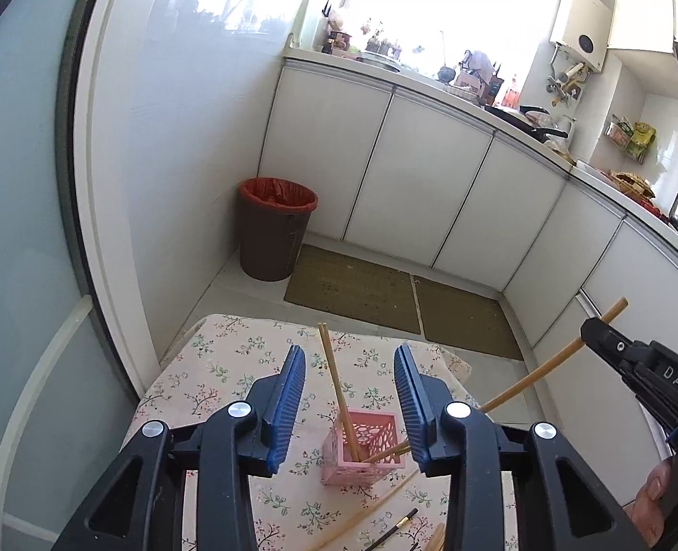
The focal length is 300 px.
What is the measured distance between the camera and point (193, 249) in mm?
723

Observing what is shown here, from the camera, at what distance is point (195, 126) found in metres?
0.514

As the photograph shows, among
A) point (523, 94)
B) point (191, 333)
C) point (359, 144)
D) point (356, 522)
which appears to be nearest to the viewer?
point (356, 522)

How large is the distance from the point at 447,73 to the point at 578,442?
173.3 cm

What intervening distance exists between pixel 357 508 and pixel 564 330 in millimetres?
934

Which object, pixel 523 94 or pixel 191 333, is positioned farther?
pixel 523 94

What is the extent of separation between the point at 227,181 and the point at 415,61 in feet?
3.923

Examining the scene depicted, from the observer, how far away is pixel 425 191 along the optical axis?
105.3 cm

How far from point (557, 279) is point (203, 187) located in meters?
1.222

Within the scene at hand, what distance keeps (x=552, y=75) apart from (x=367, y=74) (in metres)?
1.202

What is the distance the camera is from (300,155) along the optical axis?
40.25 inches

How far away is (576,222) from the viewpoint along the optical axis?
2.771 ft

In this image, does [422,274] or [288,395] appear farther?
[422,274]

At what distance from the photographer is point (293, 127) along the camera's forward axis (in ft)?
3.154

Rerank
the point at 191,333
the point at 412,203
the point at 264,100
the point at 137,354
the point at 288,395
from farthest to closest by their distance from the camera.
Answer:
the point at 412,203 > the point at 264,100 > the point at 191,333 > the point at 137,354 > the point at 288,395

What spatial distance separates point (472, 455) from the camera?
5.8cm

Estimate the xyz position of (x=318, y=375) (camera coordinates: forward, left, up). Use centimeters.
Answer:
(45.8, 3.3, -16.1)

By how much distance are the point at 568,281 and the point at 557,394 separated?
412mm

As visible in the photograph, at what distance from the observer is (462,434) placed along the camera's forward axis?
67 millimetres

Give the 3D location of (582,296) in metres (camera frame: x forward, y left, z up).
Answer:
(0.756, -0.828, -0.066)

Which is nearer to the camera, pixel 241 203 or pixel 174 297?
pixel 174 297

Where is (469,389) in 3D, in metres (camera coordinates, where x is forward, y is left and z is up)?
(0.852, -0.427, -0.372)

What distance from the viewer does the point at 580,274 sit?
78.3 centimetres
